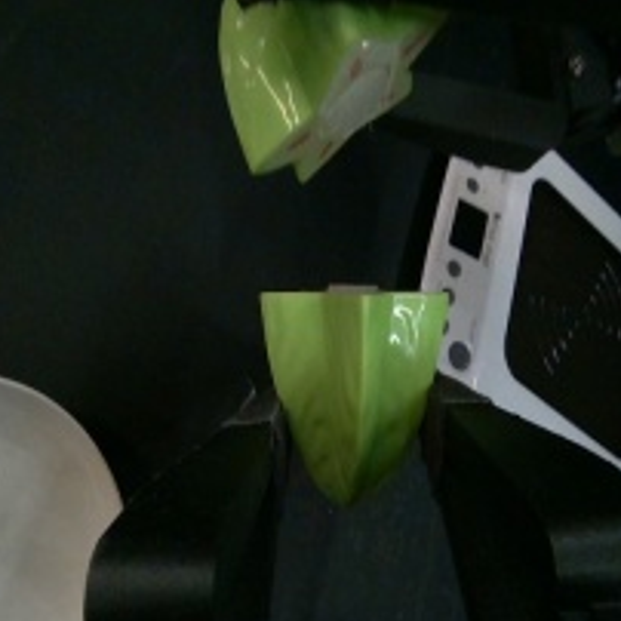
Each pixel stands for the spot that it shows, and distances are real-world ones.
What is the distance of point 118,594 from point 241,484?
0.084 feet

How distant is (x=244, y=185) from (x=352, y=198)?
0.070 metres

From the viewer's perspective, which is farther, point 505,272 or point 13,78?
point 505,272

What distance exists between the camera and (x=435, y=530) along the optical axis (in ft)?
0.923

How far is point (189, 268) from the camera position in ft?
0.847

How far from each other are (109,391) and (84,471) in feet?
0.110

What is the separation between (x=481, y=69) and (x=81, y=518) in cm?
36.6

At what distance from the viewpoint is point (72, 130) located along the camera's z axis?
0.251 metres

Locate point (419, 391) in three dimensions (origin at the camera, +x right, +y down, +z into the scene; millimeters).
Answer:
(26, 15, 115)

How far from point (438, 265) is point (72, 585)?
0.231m

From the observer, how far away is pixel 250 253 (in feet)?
0.901

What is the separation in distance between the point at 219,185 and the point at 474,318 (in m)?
0.162

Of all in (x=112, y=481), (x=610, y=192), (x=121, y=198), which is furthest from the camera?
(x=610, y=192)

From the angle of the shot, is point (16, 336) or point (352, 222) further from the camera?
point (352, 222)

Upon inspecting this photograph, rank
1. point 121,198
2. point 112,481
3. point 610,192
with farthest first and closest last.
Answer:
point 610,192 > point 121,198 > point 112,481

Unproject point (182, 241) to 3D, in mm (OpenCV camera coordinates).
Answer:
(-67, -27, 261)

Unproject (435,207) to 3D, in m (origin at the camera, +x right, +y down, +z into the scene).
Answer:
(0.087, -0.054, 0.335)

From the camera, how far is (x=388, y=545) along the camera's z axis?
0.879 ft

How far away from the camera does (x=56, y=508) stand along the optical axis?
0.683 ft

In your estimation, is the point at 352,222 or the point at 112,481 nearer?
the point at 112,481

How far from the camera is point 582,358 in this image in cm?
32.1

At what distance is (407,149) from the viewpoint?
1.108 feet

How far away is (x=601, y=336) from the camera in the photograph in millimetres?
334
